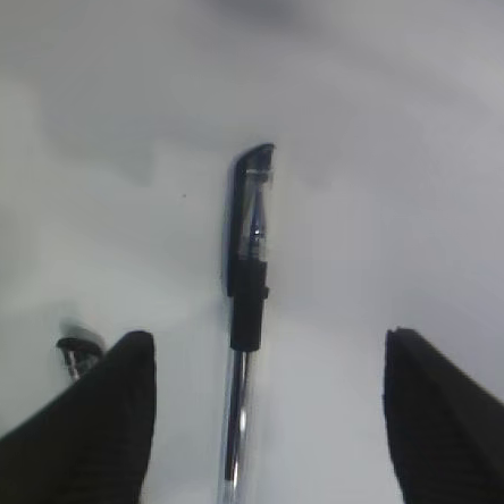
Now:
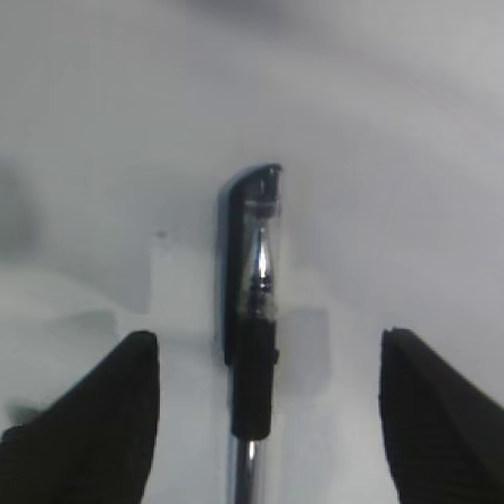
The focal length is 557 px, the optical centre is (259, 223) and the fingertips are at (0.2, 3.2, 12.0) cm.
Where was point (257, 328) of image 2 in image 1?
[252, 265]
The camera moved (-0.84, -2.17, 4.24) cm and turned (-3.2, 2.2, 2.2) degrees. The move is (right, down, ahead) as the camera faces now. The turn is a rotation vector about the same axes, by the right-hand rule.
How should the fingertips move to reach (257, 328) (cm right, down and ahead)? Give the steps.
Same point in image 1: (252, 265)
Lens distortion: small
Corrected for the turn = (252, 265) rotated by (3.2, -2.2, -2.2) degrees = (232, 234)
Disparity in y = 234 − 328 = -94 px
Pixels from centre = 234 − 223 = 11 px
Depth = (focal length × move down − pixels from centre × move ahead) ÷ disparity = (557 × (-2.17) − 11 × 4.24) ÷ (-94) = (-1208.69 − 46.64) ÷ (-94) = -1255.33 ÷ (-94) = 13.4 cm
Right of the camera = (x − centre x) × depth ÷ focal length = (257 − 259) × 13.4 ÷ 557 = 0.0 cm
Down from the camera = (y − centre y) × depth ÷ focal length = (328 − 223) × 13.4 ÷ 557 = 2.5 cm
Offset = (right, down, depth) − fingertips = (0.0, 2.5, 13.4) − (0.2, 3.2, 12.0) = (-0.2, -0.7, 1.4) cm
Between the fingers? maybe
